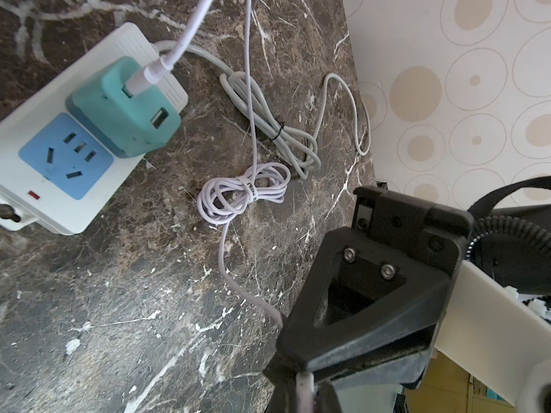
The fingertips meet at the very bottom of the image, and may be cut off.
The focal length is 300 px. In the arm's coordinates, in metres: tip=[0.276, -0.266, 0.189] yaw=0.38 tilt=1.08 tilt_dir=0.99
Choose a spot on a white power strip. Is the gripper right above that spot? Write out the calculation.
White power strip: pixel (22, 199)
Spot straight below the gripper: (300, 397)
Offset right in the image ≈ -0.035 m
Offset up in the image ≈ 0.069 m
Image right, in the arm's axes = (cos(yaw), sin(yaw)) = (cos(0.38), sin(0.38)) = (0.929, 0.371)
Image up, in the arm's axes = (-sin(yaw), cos(yaw)) = (-0.371, 0.929)
Move = offset right × image right + offset up × image up = -0.035 × (0.929, 0.371) + 0.069 × (-0.371, 0.929) = (-0.058, 0.051) m
Goal = tip + move = (0.276, -0.266) + (-0.058, 0.051) = (0.218, -0.215) m
Distance to move = √((-0.058)² + 0.051²) = 0.077 m
Lined up (within 0.02 m)? 0.077 ≥ 0.02, so no
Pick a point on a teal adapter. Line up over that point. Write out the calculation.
Teal adapter: pixel (134, 124)
Spot straight below the gripper: (300, 397)
Offset right in the image ≈ -0.003 m
Offset up in the image ≈ 0.106 m
Image right, in the arm's axes = (cos(yaw), sin(yaw)) = (cos(0.38), sin(0.38)) = (0.929, 0.371)
Image up, in the arm's axes = (-sin(yaw), cos(yaw)) = (-0.371, 0.929)
Move = offset right × image right + offset up × image up = -0.003 × (0.929, 0.371) + 0.106 × (-0.371, 0.929) = (-0.042, 0.097) m
Goal = tip + move = (0.276, -0.266) + (-0.042, 0.097) = (0.234, -0.169) m
Distance to move = √((-0.042)² + 0.097²) = 0.106 m
Lined up before moving (within 0.02 m)? 0.106 ≥ 0.02, so no
